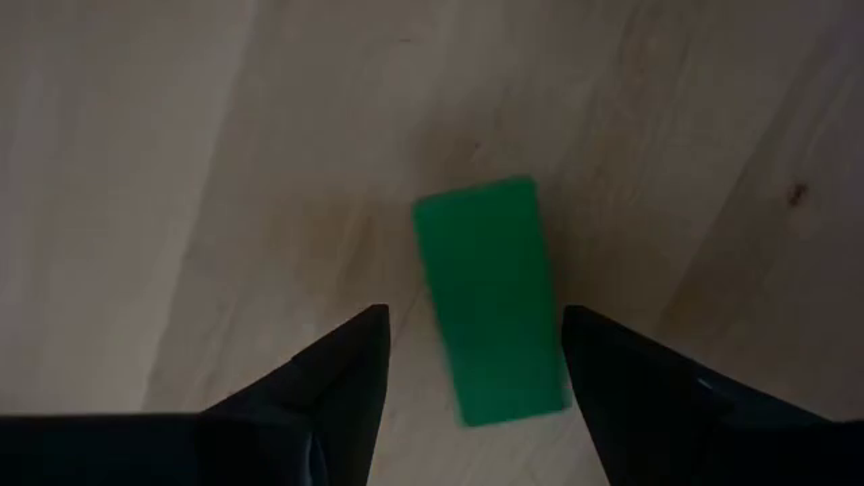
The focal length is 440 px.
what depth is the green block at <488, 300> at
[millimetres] approximately 113 mm
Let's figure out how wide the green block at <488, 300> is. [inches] approximately 1.2 in
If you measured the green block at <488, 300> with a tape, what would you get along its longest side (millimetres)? approximately 65 mm
